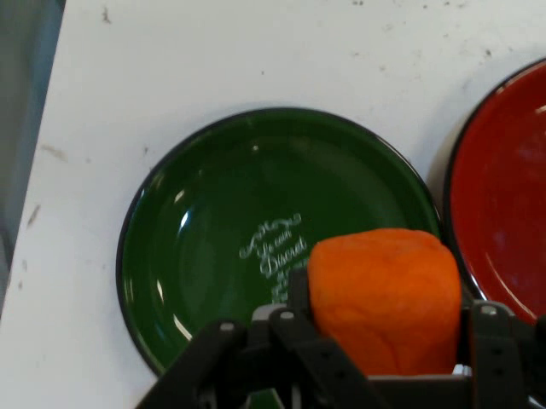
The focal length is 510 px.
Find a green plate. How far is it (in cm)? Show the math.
Pixel: (205, 256)
Edge pixels: (116, 283), (392, 148)
Size in the image = √((392 - 116)² + (283 - 148)²) = 307 px
True size ≈ 21.2 cm
Distance from the camera = focal length · true size / size in the image = 510 · 21.2 / 307 = 35.2 cm
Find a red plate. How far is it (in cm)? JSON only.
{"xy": [504, 188], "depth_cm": 37.4}
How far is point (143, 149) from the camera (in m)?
0.409
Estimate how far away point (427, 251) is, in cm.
15.4
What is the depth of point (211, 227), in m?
0.383
